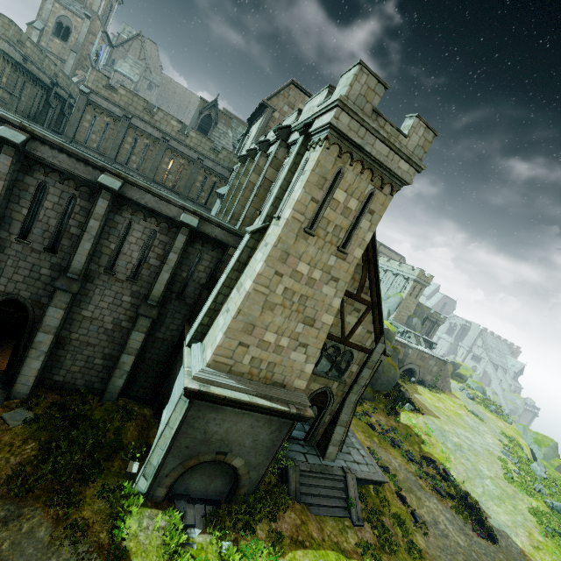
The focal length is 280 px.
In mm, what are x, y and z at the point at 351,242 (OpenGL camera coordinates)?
(2774, 1480, -10891)

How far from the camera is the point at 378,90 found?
930 centimetres

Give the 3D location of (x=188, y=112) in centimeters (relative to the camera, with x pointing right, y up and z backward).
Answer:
(-2490, 4563, -7625)

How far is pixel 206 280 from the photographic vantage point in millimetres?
13891

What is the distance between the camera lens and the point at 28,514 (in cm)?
831

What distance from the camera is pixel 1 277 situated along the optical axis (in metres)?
11.3

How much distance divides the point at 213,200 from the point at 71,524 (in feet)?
80.3

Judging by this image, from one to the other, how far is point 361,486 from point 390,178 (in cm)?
1671

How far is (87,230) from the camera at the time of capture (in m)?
11.4

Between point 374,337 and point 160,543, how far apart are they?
1235 centimetres

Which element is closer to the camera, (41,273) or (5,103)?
(41,273)

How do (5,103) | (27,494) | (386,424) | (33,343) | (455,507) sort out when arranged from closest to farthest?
1. (27,494)
2. (33,343)
3. (455,507)
4. (5,103)
5. (386,424)

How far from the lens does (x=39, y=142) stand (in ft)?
34.0

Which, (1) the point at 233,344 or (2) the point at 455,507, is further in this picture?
(2) the point at 455,507

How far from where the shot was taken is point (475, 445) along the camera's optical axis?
1150 inches

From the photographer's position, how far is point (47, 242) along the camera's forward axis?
11484 millimetres

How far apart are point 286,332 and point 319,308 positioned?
1.62 metres

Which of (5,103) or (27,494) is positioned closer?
(27,494)

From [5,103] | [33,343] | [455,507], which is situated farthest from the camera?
[5,103]

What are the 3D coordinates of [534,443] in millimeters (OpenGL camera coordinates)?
(36216, -23206, -40031)

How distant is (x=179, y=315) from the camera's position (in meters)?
13.9

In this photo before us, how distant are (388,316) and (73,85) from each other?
5581 cm

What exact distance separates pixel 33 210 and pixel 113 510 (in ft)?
37.5
